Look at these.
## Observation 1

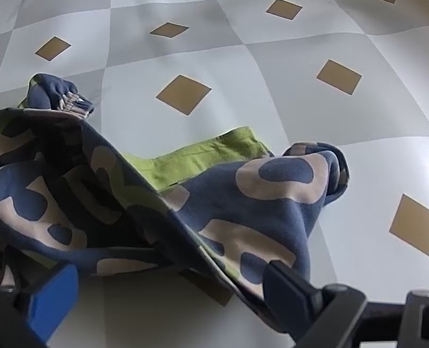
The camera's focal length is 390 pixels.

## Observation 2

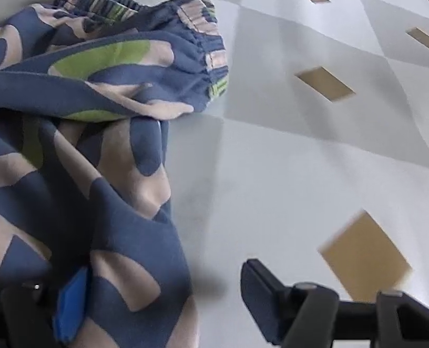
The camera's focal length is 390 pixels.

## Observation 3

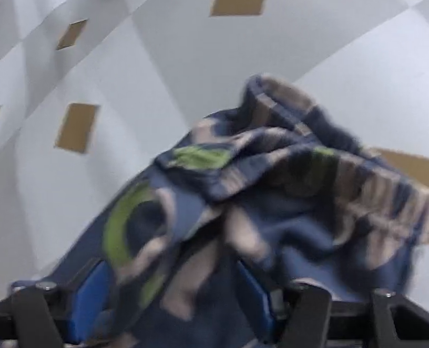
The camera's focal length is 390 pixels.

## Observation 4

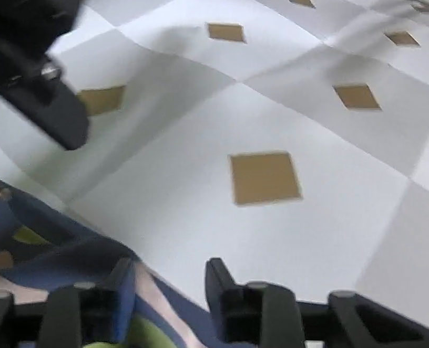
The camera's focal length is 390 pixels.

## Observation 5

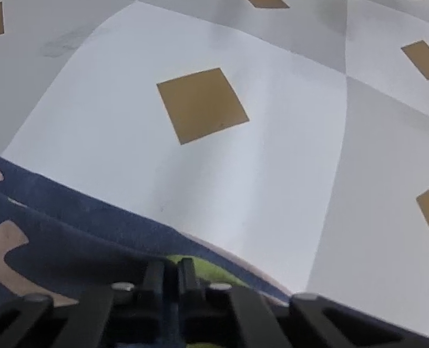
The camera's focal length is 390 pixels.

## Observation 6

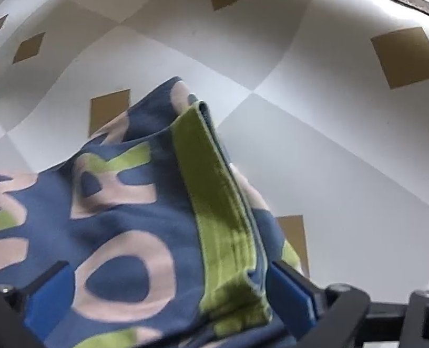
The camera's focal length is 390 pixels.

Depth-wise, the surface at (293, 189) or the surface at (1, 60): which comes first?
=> surface at (293, 189)
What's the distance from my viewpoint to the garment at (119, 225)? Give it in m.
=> 0.249
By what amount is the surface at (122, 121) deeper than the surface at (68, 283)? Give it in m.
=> 0.184
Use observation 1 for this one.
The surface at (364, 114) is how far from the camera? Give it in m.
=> 0.381
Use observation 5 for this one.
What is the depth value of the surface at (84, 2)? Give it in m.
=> 0.262
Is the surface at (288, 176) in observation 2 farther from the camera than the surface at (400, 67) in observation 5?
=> no
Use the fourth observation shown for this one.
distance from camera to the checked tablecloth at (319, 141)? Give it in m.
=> 0.291
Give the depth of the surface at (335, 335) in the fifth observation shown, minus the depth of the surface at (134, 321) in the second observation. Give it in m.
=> -0.050
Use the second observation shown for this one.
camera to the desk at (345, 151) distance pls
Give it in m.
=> 0.253
